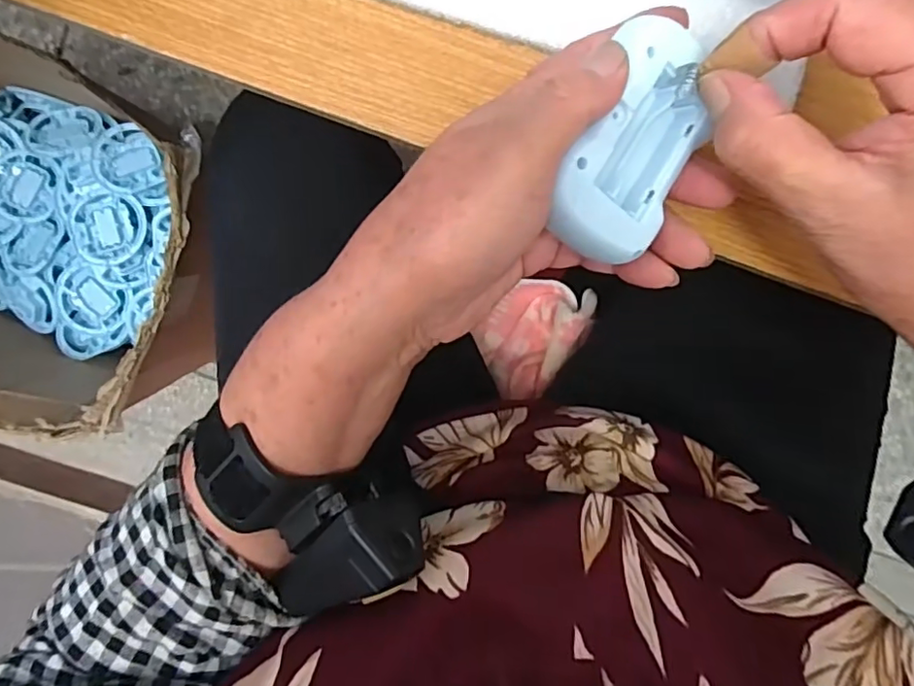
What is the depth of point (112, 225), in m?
0.787
